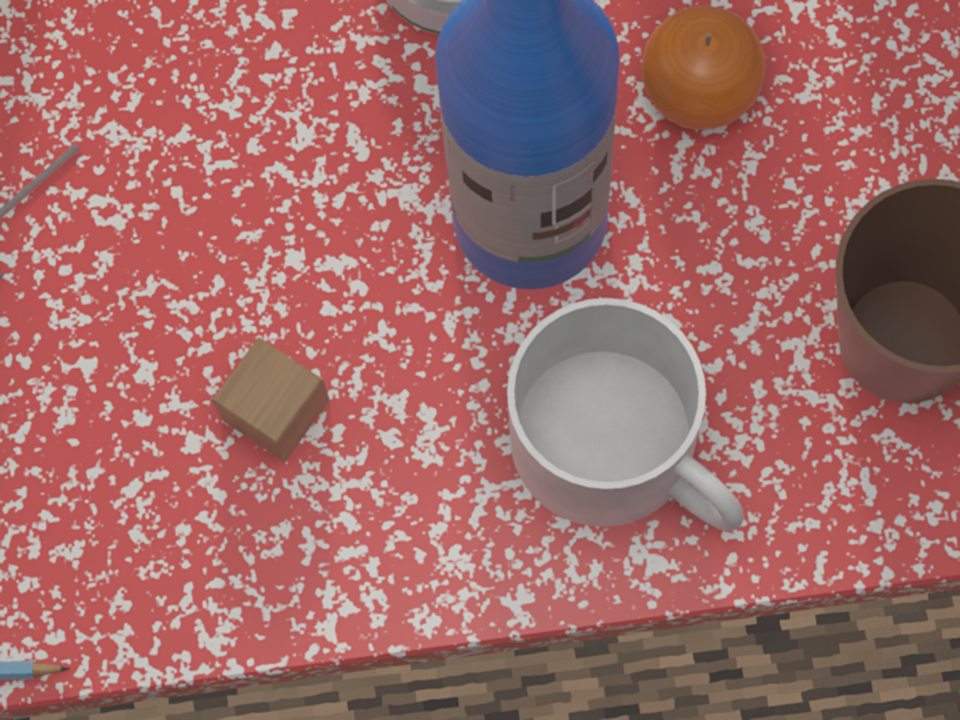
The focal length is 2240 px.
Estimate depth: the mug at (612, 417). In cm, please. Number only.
106.7

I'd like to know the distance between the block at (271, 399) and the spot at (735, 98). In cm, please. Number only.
26.4

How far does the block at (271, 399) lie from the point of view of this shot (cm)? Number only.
104.0

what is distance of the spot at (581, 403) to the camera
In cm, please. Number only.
106.9

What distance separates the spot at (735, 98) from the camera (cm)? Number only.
107.2

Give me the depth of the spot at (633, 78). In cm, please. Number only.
112.2

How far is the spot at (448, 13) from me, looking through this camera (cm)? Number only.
110.1

